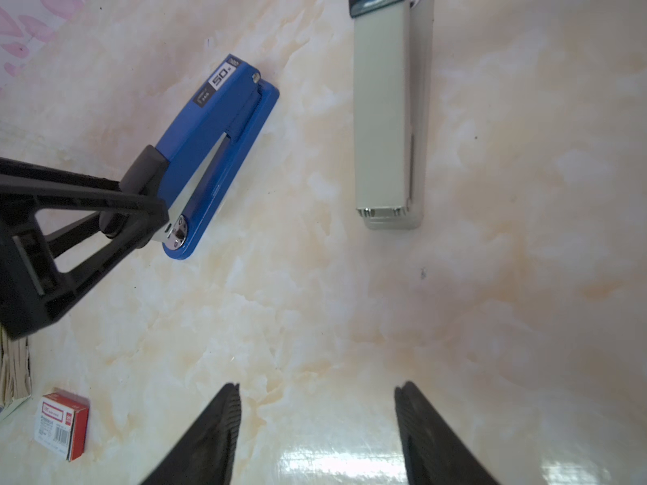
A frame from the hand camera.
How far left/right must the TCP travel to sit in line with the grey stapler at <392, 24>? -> Maybe 3.5 centimeters right.
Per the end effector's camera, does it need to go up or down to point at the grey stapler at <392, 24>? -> Nudge it up.
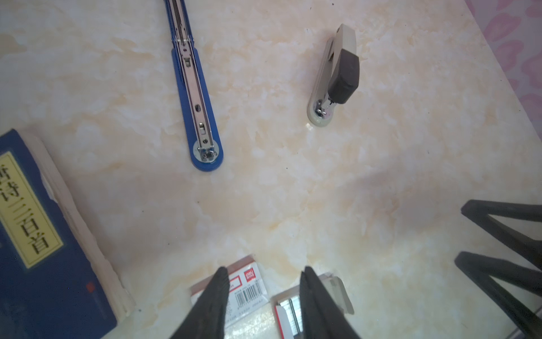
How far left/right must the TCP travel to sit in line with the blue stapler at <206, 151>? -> Maybe 6.0 centimeters left.
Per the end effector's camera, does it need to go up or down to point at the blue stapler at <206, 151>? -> Nudge it up.
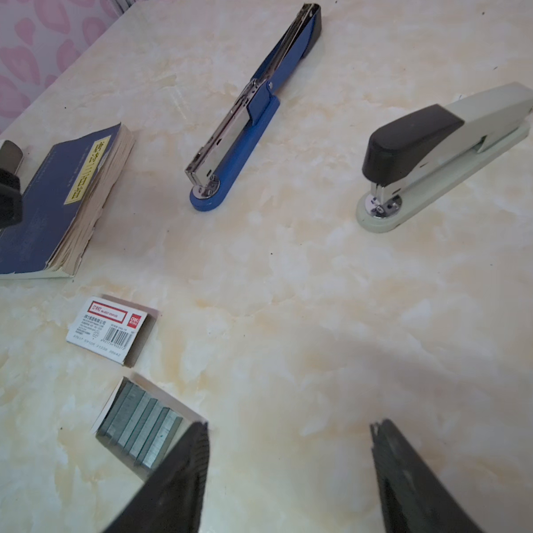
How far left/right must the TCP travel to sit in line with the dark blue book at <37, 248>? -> Maybe 25.4 centimeters left.
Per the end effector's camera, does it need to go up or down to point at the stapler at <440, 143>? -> Nudge it up.
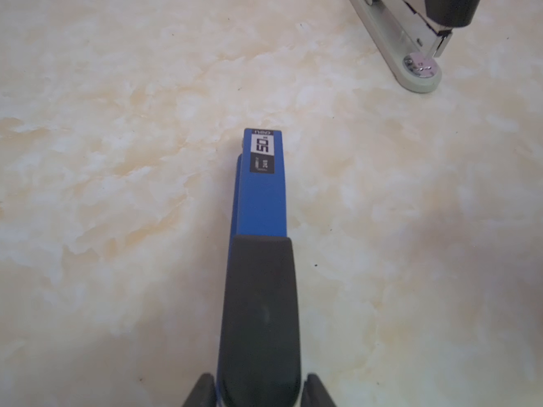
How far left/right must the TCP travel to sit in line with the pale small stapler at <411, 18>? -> Maybe 13.1 centimeters right.
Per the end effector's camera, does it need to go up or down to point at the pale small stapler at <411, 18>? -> Nudge it up.
